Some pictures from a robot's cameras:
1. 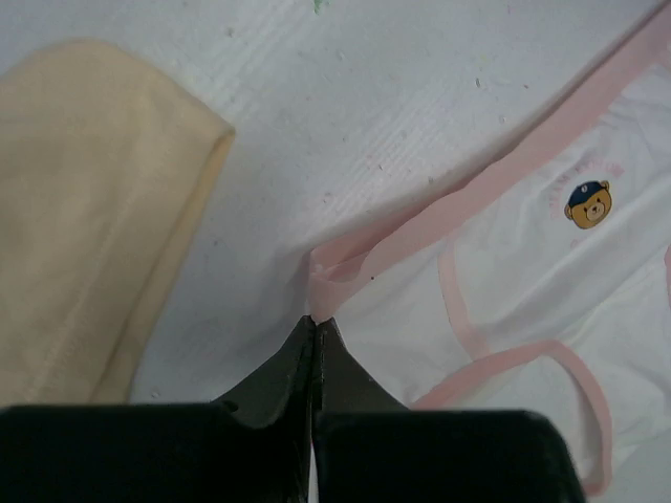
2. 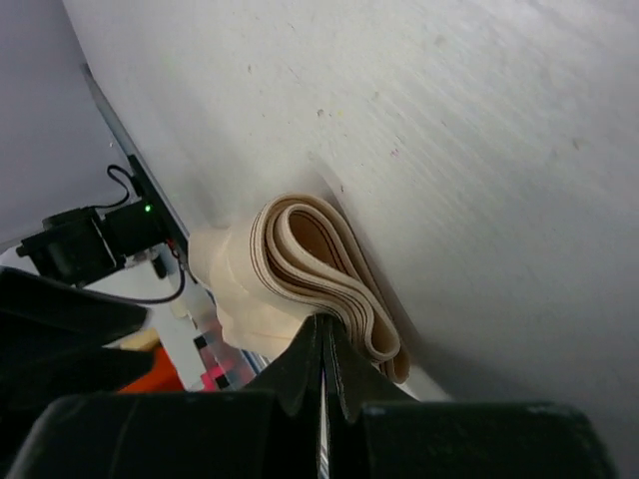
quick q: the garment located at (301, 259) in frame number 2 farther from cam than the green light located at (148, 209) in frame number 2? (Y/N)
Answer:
N.
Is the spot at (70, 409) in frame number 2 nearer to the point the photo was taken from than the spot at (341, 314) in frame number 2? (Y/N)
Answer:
Y.
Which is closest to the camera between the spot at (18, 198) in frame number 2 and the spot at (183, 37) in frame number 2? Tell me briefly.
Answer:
Should be the spot at (183, 37) in frame number 2.
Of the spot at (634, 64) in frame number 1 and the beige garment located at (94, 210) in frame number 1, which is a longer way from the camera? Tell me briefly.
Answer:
The spot at (634, 64) in frame number 1 is further away.
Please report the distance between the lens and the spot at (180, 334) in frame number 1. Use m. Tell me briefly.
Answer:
0.149m or so.
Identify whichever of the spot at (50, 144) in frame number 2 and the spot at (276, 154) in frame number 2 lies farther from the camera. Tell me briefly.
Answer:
The spot at (50, 144) in frame number 2, it's more distant.
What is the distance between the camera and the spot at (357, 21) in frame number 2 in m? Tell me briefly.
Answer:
Roughly 0.086m from the viewpoint.
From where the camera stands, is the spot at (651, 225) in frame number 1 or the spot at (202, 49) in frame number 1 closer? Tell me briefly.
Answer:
I'd say the spot at (202, 49) in frame number 1.
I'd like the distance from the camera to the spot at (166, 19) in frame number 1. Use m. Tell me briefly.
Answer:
It's roughly 0.128m from the lens.
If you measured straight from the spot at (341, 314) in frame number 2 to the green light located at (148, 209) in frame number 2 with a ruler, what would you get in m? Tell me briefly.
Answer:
~0.438m
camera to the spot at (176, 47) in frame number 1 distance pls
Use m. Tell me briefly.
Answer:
The depth is 0.131m.
